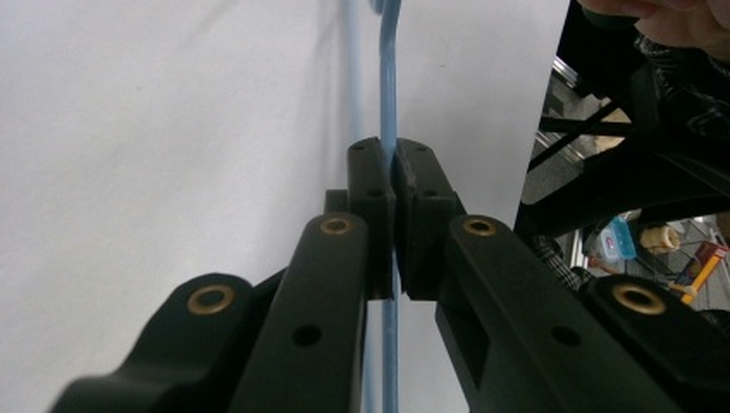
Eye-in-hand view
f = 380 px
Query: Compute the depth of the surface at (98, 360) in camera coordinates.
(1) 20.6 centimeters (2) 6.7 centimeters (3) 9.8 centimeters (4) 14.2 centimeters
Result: 4
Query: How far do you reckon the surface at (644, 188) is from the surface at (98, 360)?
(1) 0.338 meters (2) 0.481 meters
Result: 2
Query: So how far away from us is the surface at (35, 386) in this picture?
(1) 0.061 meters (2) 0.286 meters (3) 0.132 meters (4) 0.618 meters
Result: 3
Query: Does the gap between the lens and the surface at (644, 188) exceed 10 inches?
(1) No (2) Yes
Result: 2
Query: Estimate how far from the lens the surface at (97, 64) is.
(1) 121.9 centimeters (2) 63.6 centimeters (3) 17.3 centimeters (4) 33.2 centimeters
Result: 3
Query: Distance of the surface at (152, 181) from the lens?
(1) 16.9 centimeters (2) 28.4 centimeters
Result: 1
